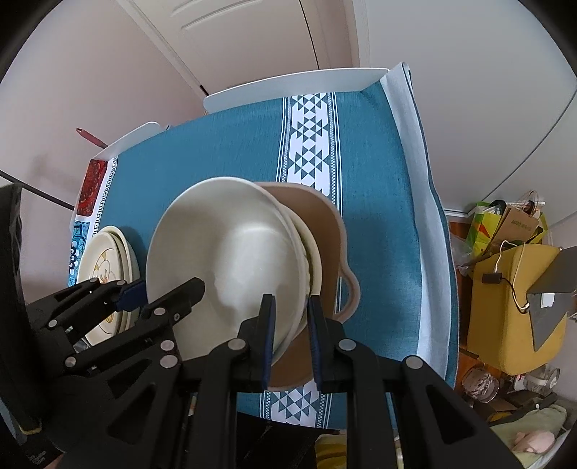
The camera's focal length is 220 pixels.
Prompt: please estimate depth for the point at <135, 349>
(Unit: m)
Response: 0.085 meters.

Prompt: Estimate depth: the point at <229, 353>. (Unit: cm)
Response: 7.2 centimeters.

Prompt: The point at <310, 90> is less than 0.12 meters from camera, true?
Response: Nope.

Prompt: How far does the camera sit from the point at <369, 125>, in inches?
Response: 8.2 inches.

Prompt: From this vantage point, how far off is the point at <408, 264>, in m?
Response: 0.171 meters.

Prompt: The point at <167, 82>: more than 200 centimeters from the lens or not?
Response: Nope.

